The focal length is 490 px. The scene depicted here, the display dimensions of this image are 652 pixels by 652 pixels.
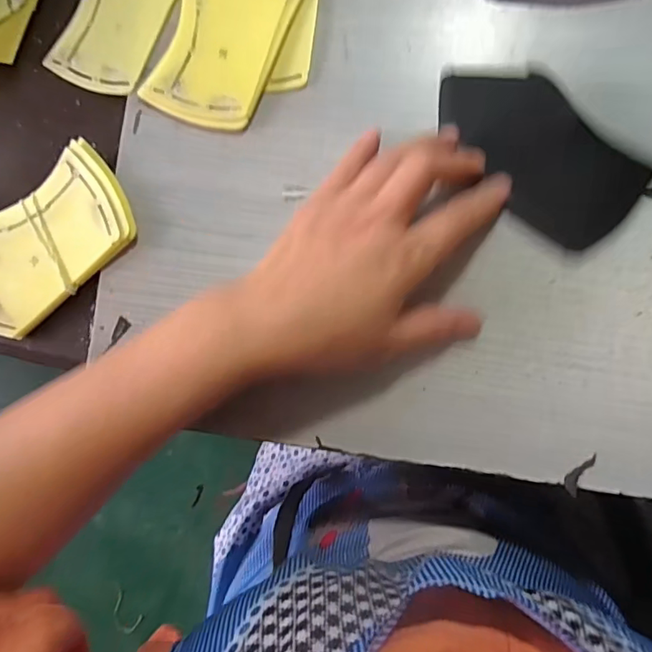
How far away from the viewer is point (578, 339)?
0.898 ft

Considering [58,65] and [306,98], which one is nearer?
[306,98]

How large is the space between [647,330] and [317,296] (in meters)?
0.19

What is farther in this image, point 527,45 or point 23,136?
point 23,136

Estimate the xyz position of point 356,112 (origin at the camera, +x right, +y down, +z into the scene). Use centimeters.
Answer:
(2.0, -13.7, 30.2)

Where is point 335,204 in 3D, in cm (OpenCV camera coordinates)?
(0.6, -6.8, 26.7)

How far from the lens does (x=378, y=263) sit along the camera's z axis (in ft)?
0.81

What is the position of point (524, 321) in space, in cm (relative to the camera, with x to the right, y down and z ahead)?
(11.6, -0.3, 27.9)

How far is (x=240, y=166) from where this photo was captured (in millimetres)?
312

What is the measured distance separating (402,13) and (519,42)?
76 mm

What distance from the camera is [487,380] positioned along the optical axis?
27.9 cm

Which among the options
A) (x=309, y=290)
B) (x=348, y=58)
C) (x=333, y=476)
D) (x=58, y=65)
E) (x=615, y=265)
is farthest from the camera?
(x=333, y=476)

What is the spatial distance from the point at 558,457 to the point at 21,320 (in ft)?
1.12

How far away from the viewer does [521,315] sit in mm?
279

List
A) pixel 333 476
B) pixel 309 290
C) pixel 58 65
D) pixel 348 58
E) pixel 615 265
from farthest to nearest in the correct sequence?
1. pixel 333 476
2. pixel 58 65
3. pixel 348 58
4. pixel 615 265
5. pixel 309 290

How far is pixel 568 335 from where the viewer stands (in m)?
0.28

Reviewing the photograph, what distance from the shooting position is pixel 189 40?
1.030 ft

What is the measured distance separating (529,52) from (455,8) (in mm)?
56

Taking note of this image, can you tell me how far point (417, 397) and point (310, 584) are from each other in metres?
0.11

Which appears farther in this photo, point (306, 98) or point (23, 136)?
point (23, 136)

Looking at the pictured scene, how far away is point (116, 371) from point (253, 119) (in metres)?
0.18

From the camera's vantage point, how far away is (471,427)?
0.28 metres

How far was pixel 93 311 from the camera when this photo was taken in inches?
12.86
